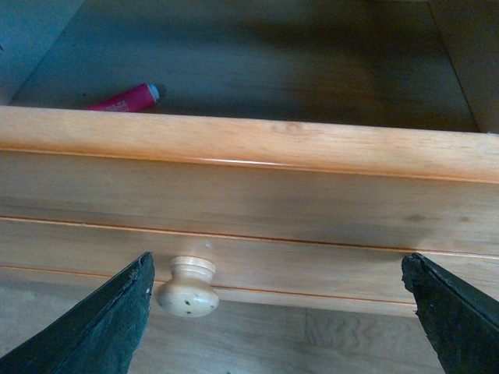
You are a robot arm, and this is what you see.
Input: If you pan a magnifier downward starting at the photo's top edge, which of the round pale knob at (x=188, y=286) or the pink marker at (x=123, y=98) does it pass over first?
Output: the pink marker
Input: Suppose a cable pulls the pink marker at (x=123, y=98) and the round pale knob at (x=188, y=286) toward the lens at the same speed. Does the pink marker at (x=123, y=98) arrive first?
Output: no
Input: In a camera coordinate system whose z axis points into the scene, would the round pale knob at (x=188, y=286) sit at a lower z than the pink marker at (x=123, y=98)?
Output: yes
